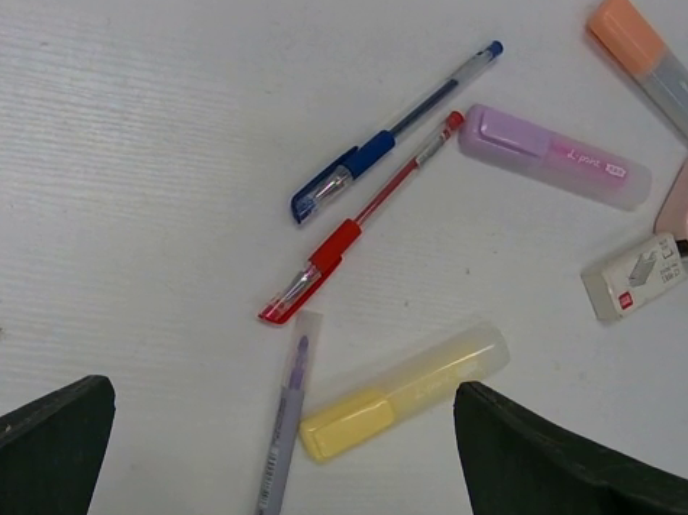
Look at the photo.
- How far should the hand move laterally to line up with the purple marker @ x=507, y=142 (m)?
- Right 0.111 metres
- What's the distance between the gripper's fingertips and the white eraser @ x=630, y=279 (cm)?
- About 24.8 centimetres
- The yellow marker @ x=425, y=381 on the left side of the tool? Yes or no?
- No
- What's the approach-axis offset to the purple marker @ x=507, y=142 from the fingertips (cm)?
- About 17.6 centimetres
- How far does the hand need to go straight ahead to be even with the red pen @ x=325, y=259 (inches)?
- About 4.6 inches
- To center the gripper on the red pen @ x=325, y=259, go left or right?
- Right
